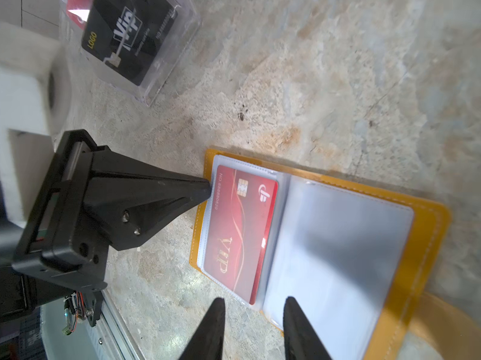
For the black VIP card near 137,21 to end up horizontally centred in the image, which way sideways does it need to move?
Right.
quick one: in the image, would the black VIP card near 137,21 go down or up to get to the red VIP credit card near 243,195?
Down.
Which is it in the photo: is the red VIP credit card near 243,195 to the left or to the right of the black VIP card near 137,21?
Right.
